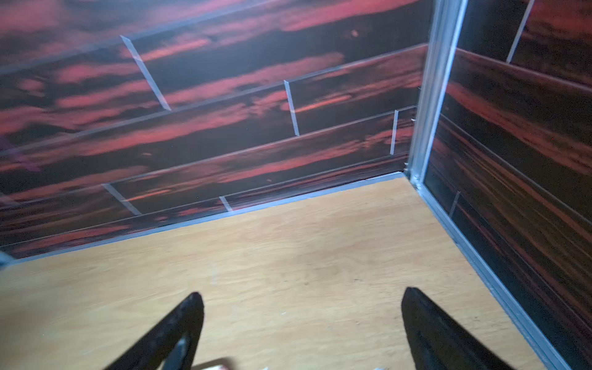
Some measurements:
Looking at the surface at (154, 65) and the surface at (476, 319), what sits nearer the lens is the surface at (476, 319).
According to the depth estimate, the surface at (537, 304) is 295 mm from the camera.
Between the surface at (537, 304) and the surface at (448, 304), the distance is 117 mm.
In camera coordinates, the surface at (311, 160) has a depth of 496 mm.
